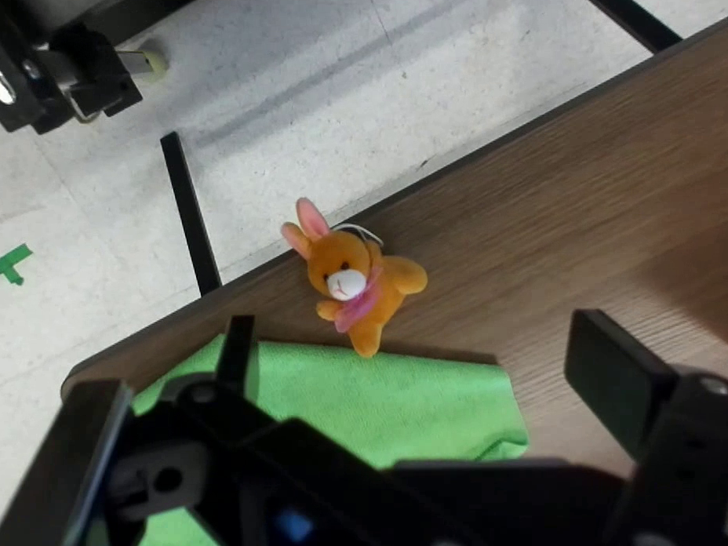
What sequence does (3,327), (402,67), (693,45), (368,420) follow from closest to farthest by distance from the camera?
(693,45)
(368,420)
(402,67)
(3,327)

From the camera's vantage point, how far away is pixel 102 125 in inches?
39.03

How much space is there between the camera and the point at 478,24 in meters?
0.994

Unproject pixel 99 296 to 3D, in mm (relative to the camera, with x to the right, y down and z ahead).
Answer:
(-531, 46, 1116)

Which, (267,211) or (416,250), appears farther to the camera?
(267,211)

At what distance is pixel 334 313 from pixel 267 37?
0.760 metres

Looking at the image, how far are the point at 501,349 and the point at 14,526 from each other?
34.5cm

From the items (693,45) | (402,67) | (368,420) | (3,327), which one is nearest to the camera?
(693,45)

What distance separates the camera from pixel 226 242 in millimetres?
1104

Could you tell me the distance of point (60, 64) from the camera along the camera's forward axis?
269mm

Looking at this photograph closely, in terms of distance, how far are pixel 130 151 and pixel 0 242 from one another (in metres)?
0.317

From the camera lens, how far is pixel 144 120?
0.997m

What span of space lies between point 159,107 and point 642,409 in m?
1.016

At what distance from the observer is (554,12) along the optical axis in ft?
3.280

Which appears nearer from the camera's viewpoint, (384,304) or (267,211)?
(384,304)

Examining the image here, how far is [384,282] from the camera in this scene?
1.137ft

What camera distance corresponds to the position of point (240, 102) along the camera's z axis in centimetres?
100.4

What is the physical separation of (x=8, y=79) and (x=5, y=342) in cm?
112.2

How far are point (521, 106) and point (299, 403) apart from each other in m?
0.848

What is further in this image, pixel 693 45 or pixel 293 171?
pixel 293 171

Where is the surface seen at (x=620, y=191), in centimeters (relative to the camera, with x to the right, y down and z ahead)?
(15.1, -4.9, 35.4)

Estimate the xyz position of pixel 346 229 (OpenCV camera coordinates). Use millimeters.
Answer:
(-11, -27, 350)

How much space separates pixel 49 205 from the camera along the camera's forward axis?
1.036 m
